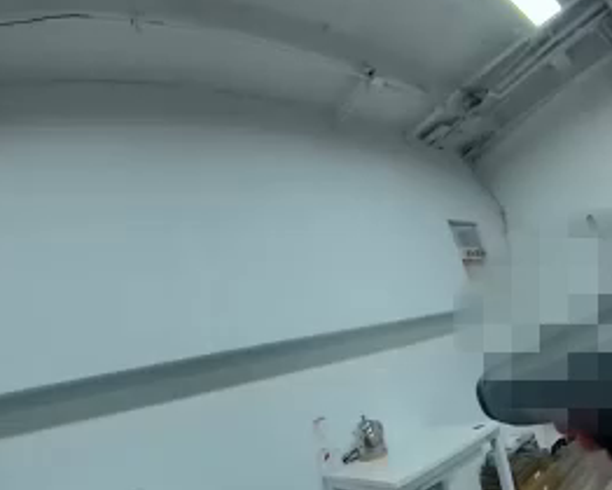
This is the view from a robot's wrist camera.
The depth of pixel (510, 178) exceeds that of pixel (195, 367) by 1.73 metres.
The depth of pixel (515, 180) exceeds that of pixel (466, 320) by 0.67 metres.
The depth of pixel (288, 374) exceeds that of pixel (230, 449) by 0.31 metres.
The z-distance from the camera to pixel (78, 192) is 1.58 metres.
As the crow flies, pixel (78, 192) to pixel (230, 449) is 1.39 metres.
